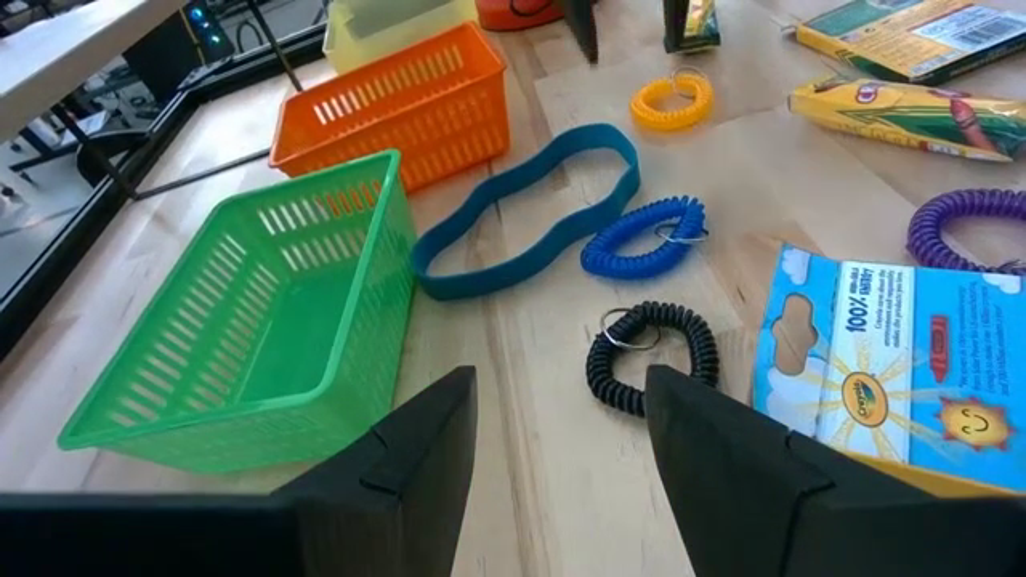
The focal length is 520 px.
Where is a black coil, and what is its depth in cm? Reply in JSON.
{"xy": [661, 314], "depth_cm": 20.6}
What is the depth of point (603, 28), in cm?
44.3
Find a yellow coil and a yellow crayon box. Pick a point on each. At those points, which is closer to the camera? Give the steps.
Yellow coil: pixel (693, 87), depth ≈ 31.8 cm
Yellow crayon box: pixel (917, 117), depth ≈ 22.3 cm
Depths: 22.3 < 31.8
Closer: yellow crayon box
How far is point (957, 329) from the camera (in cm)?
14.7
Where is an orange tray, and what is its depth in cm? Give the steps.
Position in the image: (419, 104)
Edges: (284, 172), (503, 80)
Span in pixels = √((503 - 284)² + (172 - 80)²) = 238 px
True span ≈ 13.7 cm
Distance from the camera = focal length × true span / span in pixels = 520 × 13.7 / 238 = 29.9 cm
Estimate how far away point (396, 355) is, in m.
0.23
